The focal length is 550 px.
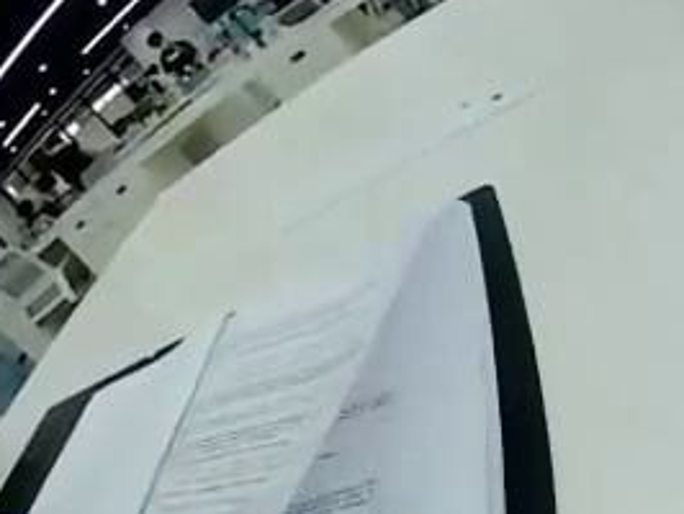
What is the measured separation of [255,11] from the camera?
5.01 m

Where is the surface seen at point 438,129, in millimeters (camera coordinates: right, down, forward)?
(82, -105, 440)

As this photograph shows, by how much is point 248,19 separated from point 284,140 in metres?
4.86

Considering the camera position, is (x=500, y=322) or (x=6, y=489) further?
(x=6, y=489)

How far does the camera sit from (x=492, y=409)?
0.19m

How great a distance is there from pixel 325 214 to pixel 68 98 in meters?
5.82

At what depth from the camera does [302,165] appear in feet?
1.99

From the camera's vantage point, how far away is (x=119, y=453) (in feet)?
1.06

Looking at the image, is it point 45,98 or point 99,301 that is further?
point 45,98

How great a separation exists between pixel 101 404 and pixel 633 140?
0.45m

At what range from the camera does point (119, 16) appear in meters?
5.25

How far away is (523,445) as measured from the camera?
0.557ft

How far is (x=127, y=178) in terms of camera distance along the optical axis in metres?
2.69

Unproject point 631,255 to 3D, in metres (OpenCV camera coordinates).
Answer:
(0.123, -0.005, 0.207)

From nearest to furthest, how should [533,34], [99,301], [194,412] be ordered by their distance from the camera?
[194,412] → [533,34] → [99,301]

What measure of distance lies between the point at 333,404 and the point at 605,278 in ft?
0.42

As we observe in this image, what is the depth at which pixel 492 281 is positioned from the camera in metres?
0.25

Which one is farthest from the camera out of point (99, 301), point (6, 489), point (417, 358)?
point (99, 301)

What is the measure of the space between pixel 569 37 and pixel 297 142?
1.275 ft

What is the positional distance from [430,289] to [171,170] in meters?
2.74

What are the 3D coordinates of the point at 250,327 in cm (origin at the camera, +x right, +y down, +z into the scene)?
(-5.8, 4.5, 34.0)

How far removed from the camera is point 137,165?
2.66 metres

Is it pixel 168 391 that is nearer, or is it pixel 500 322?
pixel 500 322
